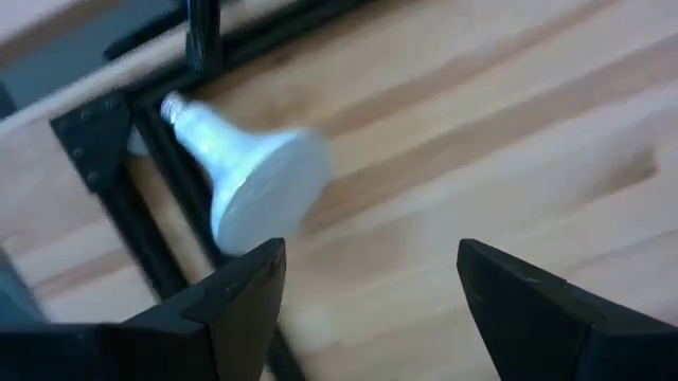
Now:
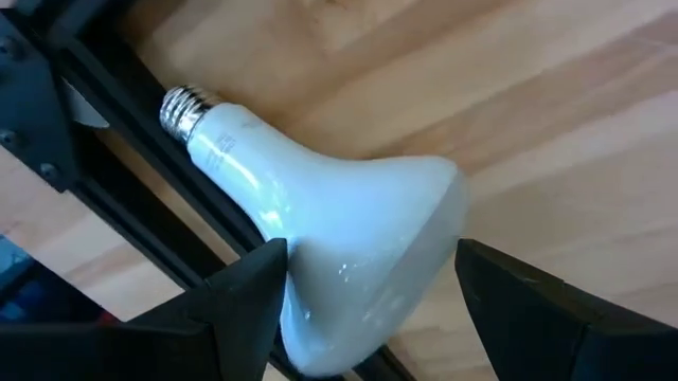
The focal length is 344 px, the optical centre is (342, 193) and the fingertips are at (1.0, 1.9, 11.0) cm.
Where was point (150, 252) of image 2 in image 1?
[137, 257]
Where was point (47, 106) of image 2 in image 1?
[115, 136]
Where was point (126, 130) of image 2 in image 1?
[159, 157]
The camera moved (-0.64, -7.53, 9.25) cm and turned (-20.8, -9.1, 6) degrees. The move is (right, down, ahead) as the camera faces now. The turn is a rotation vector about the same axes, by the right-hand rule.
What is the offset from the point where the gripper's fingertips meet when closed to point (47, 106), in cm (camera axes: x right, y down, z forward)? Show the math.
Same point in image 1: (115, 136)
Lens distortion: small
Corrected for the turn = (115, 136) rotated by (20.8, 9.1, -6) degrees = (154, 29)
Parallax in x = 154 − 47 = 107 px
Pixels from centre = 154 − 342 = -188 px
Depth = (focal length × move right − pixels from centre × move ahead) / parallax = (344 × (-0.64) − (-188) × 9.25) / 107 = (-220.16 − (-1739)) / 107 = 1518.84 / 107 = 14.2 cm
Right of the camera ≈ -12.3 cm
Down from the camera ≈ -3.7 cm
Offset = (right, down, depth) − fingertips = (-12.3, -3.7, 14.2) − (1.0, 1.9, 11.0) = (-13.3, -5.6, 3.2) cm
Is that point where the fingertips would close? no
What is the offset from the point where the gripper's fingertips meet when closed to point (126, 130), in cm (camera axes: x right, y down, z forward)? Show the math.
Same point in image 1: (159, 157)
Lens distortion: small
Corrected for the turn = (159, 157) rotated by (20.8, 9.1, -6) degrees = (201, 46)
Parallax in y = 46 − 130 = -84 px
Pixels from centre = 46 − 193 = -147 px
Depth = (focal length × move down − pixels from centre × move ahead) / parallax = (344 × (-7.53) − (-147) × 9.25) / (-84) = (-2590.32 − (-1359.75)) / (-84) = -1230.57 / (-84) = 14.6 cm
Right of the camera = (x − centre x) × depth / focal length = (126 − 342) × 14.6 / 344 = -9.2 cm
Down from the camera = (y − centre y) × depth / focal length = (130 − 193) × 14.6 / 344 = -2.7 cm
Offset = (right, down, depth) − fingertips = (-9.2, -2.7, 14.6) − (1.0, 1.9, 11.0) = (-10.2, -4.6, 3.6) cm
Is that point where the fingertips would close? no
